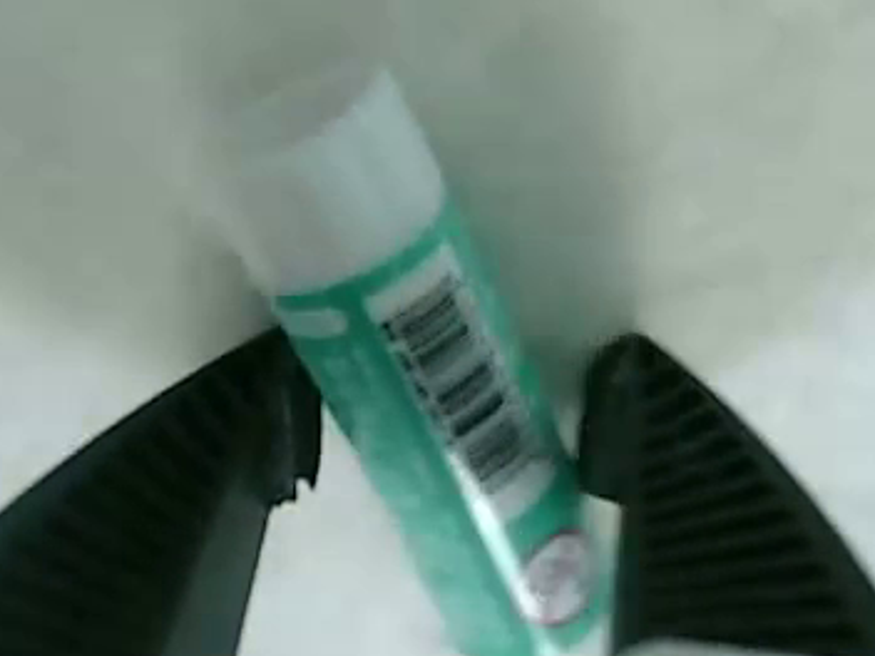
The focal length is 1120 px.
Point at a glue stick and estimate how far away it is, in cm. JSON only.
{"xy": [398, 301], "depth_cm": 12.3}
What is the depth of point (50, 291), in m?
0.134
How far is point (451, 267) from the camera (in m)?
0.125
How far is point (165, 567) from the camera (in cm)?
9.3
